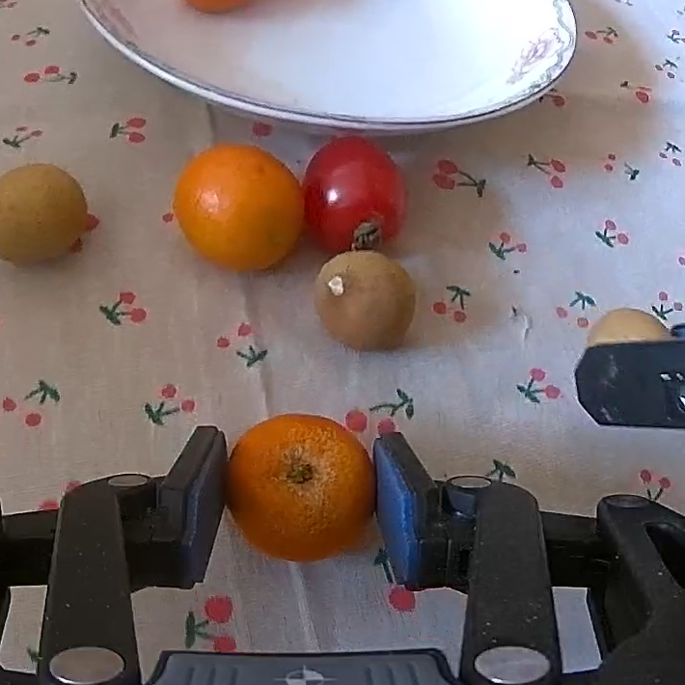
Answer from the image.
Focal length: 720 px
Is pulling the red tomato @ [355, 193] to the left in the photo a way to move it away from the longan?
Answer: no
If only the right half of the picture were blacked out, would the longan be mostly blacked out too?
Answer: no
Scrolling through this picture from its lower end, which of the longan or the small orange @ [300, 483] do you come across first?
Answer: the small orange
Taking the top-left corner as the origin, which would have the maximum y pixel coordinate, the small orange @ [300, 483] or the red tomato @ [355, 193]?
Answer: the small orange
